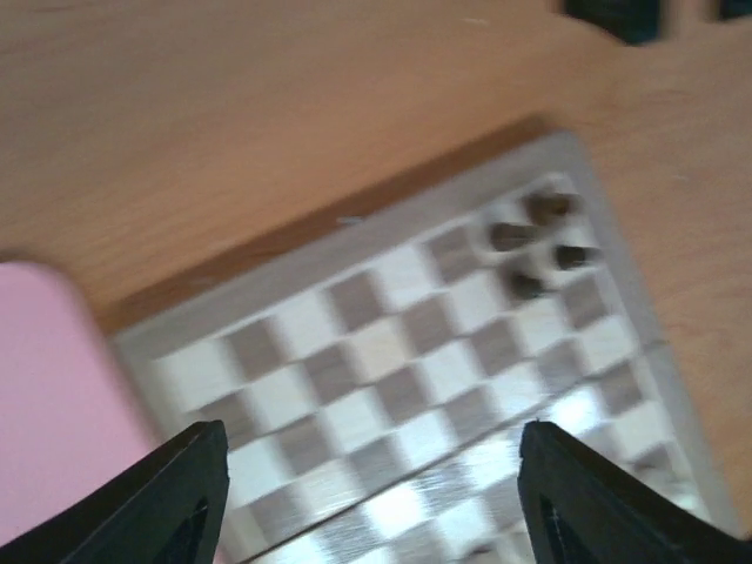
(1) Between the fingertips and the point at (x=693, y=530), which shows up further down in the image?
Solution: the point at (x=693, y=530)
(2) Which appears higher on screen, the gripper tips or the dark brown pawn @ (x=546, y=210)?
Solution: the dark brown pawn @ (x=546, y=210)
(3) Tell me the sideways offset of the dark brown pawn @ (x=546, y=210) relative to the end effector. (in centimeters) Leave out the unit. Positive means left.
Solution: -10.0
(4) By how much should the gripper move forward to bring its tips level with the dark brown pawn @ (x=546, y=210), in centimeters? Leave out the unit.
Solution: 18.8
